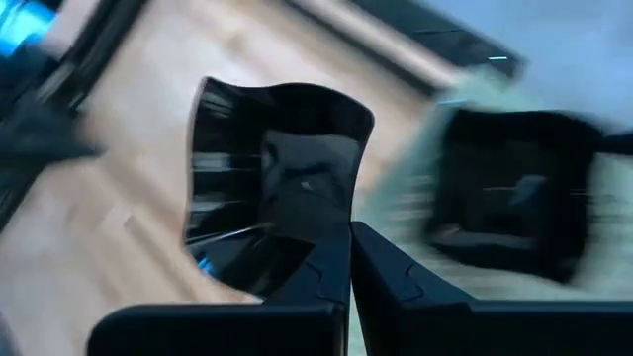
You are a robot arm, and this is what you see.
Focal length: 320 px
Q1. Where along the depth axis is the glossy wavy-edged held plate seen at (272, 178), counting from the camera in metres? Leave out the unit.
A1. 0.141

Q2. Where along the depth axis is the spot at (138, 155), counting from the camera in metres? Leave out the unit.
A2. 0.510

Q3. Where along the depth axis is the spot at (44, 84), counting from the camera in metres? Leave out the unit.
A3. 0.325

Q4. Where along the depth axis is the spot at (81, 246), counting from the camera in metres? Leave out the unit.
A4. 0.530

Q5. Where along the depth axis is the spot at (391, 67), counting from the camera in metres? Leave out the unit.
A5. 0.386

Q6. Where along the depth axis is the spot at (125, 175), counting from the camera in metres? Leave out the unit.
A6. 0.515

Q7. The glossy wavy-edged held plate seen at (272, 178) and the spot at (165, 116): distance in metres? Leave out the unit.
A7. 0.432

